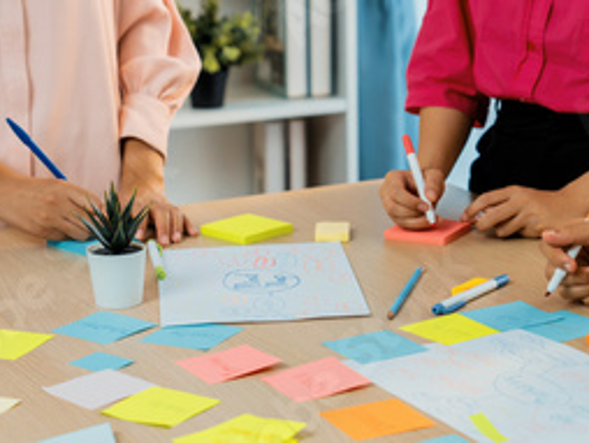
Of the pink sticky note @ column 316, row 379 and the point at column 142, row 63, the one sitting further away is the point at column 142, row 63.
In this image, the depth of the yellow sticky note @ column 161, row 407 is roughly 1.43 m.
From the viewpoint of this photo, the blue sticky note @ column 374, row 346 is 1.57 m away.
